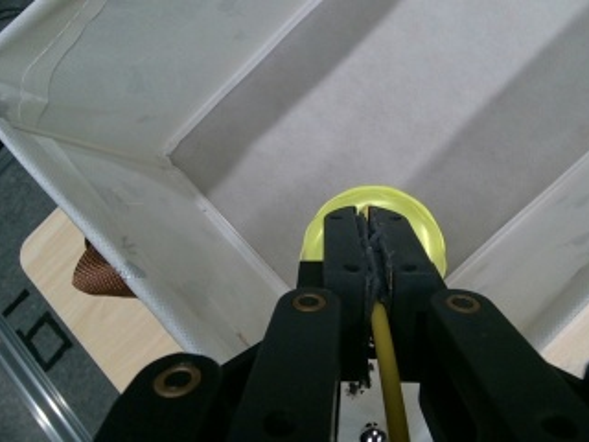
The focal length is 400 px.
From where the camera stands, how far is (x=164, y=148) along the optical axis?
38.3 cm

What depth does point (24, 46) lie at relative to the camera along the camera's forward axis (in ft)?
0.716

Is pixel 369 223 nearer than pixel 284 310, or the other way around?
pixel 284 310

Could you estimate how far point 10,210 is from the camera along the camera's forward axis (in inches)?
46.02

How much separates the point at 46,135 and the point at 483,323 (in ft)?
0.823

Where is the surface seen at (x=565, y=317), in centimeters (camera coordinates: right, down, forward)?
(10.4, 3.7, 14.5)

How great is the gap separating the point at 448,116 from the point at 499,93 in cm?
4.8

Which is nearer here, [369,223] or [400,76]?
[369,223]

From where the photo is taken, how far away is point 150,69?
0.297 meters

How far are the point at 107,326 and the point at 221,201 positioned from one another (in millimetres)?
168

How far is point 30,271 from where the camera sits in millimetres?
423

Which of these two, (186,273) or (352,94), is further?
(352,94)

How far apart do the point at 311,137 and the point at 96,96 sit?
17.2cm

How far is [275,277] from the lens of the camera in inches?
14.47

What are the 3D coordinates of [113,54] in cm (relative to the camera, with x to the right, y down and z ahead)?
(-11.5, -10.6, 26.3)

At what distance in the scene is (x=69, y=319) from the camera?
41.1cm

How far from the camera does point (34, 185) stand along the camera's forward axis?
115.6cm

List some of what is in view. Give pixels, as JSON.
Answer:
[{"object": "yellow disc", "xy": [343, 197]}]
